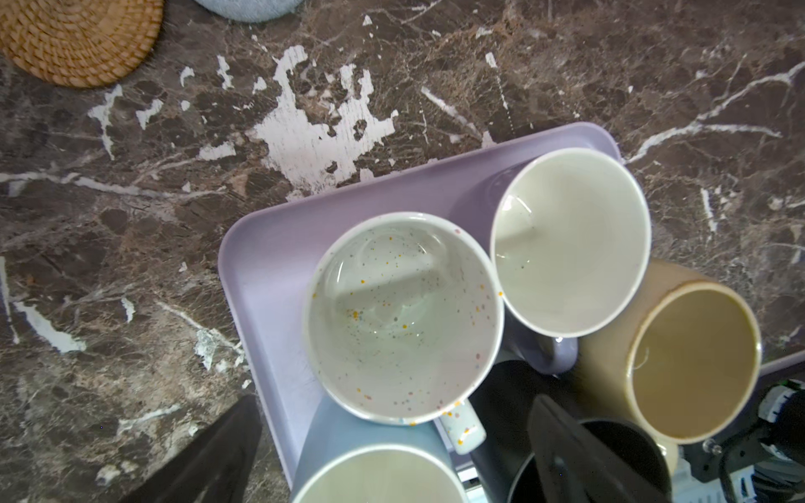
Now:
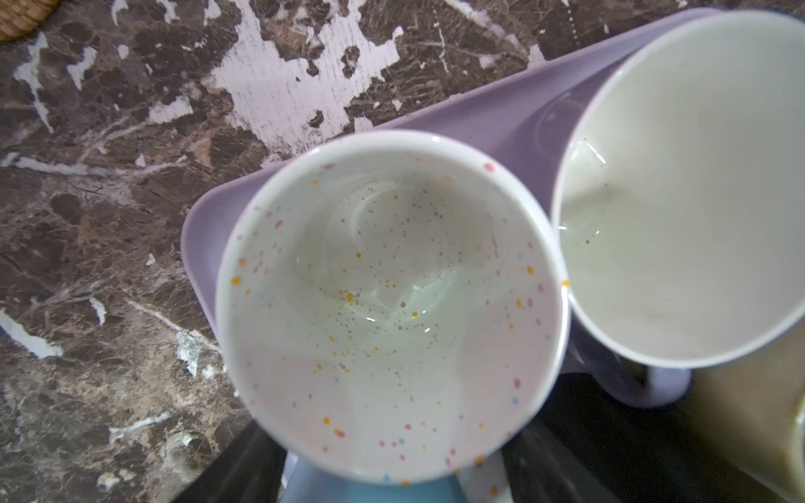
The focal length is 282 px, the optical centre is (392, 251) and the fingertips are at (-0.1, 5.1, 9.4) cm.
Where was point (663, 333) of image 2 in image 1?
[563, 319]
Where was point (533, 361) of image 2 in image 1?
[486, 341]
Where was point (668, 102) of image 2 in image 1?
[558, 181]
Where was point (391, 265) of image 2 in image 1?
[387, 289]
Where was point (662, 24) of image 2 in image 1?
[562, 129]
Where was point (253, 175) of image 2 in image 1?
[281, 206]
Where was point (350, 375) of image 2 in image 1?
[366, 365]
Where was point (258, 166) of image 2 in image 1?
[283, 198]
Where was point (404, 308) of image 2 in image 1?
[396, 321]
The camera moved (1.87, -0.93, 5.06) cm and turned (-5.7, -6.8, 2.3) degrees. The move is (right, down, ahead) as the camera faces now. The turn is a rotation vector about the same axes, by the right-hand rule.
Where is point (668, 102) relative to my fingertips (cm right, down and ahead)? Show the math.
Same point in image 1: (558, 181)
Lens distortion: small
Corrected for the turn = (558, 181) rotated by (5.7, 6.8, -2.3) degrees = (609, 135)
Shift in x = 609 - 668 = -59 px
Pixels from centre = 609 - 392 = 217 px
Depth = (focal length × move right - pixels from centre × move ahead) / shift = (282 × 1.87 - 217 × 5.06) / (-59) = (527.34 - 1098.02) / (-59) = -570.68 / (-59) = 9.7 cm
Right of the camera ≈ 9.6 cm
Down from the camera ≈ -4.8 cm
From the fingertips = (right, down, depth) - fingertips = (9.6, -4.8, 9.7) - (-0.1, 5.1, 9.4) = (9.7, -9.9, 0.3) cm
Is that point where the fingertips would close? no
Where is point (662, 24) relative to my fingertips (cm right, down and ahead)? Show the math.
Same point in image 1: (562, 129)
Lens distortion: small
Corrected for the turn = (562, 129) rotated by (5.7, 6.8, -2.3) degrees = (616, 73)
Shift in y = 73 - 24 = 49 px
Pixels from centre = 73 - 251 = -178 px
Depth = (focal length × move down - pixels from centre × move ahead) / shift = (282 × (-0.93) - (-178) × 5.06) / 49 = (-262.26 - (-900.68)) / 49 = 638.42 / 49 = 13.0 cm
Right of the camera ≈ 12.5 cm
Down from the camera ≈ -9.8 cm
From the fingertips = (right, down, depth) - fingertips = (12.5, -9.8, 13.0) - (-0.1, 5.1, 9.4) = (12.6, -14.9, 3.6) cm
Is that point where the fingertips would close? no
